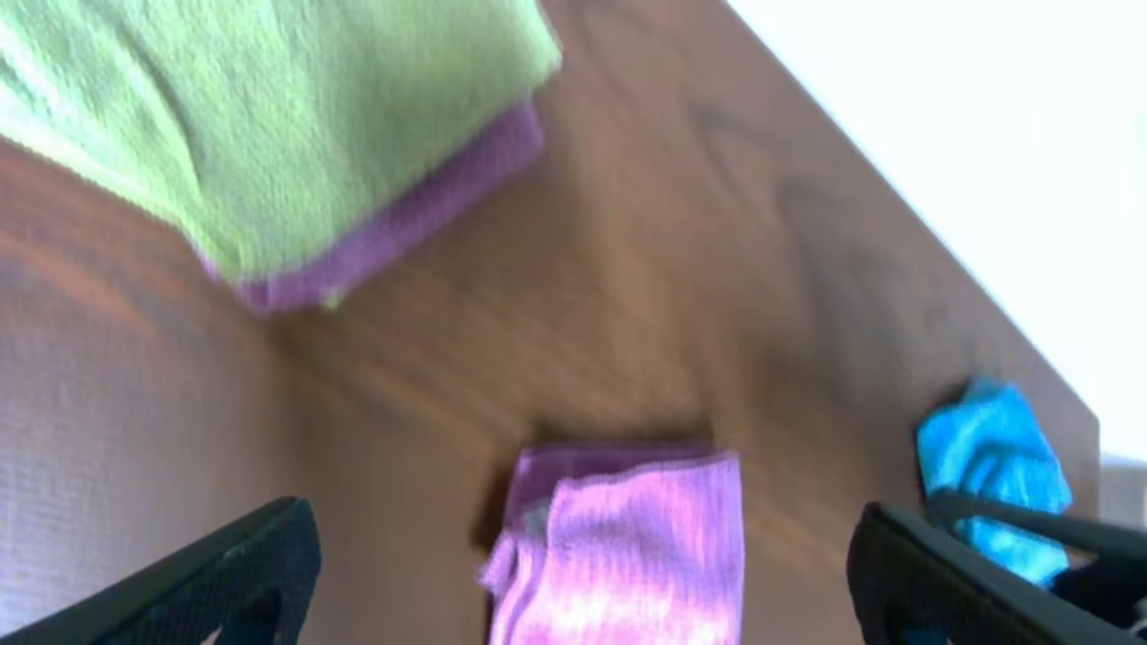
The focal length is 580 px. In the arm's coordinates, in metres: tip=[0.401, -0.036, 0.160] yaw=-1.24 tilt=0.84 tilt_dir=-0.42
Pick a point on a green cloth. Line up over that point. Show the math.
Green cloth: at (257, 115)
Where the gripper would land: (314, 448)
Gap right in the picture ≈ -0.038 m
Gap up in the picture ≈ 0.100 m
Picture right, in the arm's axes = (cos(yaw), sin(yaw)) = (cos(-1.24), sin(-1.24)) = (0.325, -0.946)
Picture up, in the arm's axes = (-sin(yaw), cos(yaw)) = (0.946, 0.325)
Move = gap right × picture right + gap up × picture up = -0.038 × (0.325, -0.946) + 0.100 × (0.946, 0.325) = (0.082, 0.068) m
Target = tip + move = (0.401, -0.036) + (0.082, 0.068) = (0.483, 0.032) m
Distance to move = √(0.082² + 0.068²) = 0.107 m
Lined up before the move (within 0.02 m)? 0.107 ≥ 0.02, so no
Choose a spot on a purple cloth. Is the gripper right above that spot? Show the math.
Purple cloth: at (622, 574)
Where the gripper would land: (314, 448)
Gap right in the picture ≈ 0.116 m
Gap up in the picture ≈ -0.054 m
Picture right, in the arm's axes = (cos(yaw), sin(yaw)) = (cos(-1.24), sin(-1.24)) = (0.325, -0.946)
Picture up, in the arm's axes = (-sin(yaw), cos(yaw)) = (0.946, 0.325)
Move = gap right × picture right + gap up × picture up = 0.116 × (0.325, -0.946) + (-0.054) × (0.946, 0.325) = (-0.013, -0.127) m
Target = tip + move = (0.401, -0.036) + (-0.013, -0.127) = (0.388, -0.163) m
Distance to move = √((-0.013)² + (-0.127)²) = 0.128 m
Lined up (within 0.02 m)? 0.128 ≥ 0.02, so no
